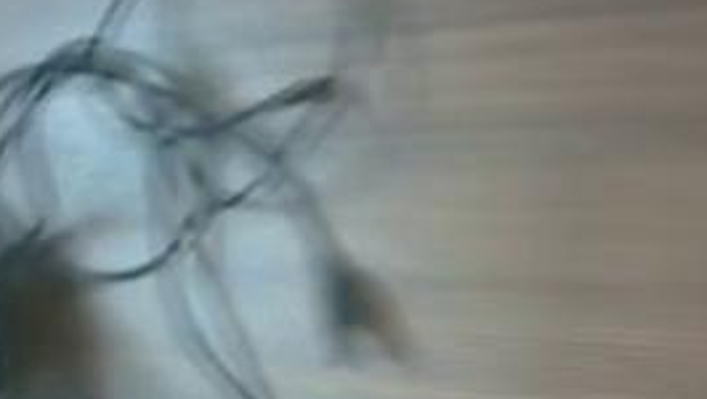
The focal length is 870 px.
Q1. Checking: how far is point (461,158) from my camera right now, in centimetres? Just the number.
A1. 34.4

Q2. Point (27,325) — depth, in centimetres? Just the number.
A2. 43.2

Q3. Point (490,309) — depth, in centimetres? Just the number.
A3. 33.7

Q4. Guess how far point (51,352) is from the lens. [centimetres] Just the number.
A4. 42.5

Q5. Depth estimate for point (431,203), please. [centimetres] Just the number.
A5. 34.8

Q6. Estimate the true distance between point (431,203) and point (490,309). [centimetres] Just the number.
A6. 4.7

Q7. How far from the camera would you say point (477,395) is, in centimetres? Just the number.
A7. 33.7

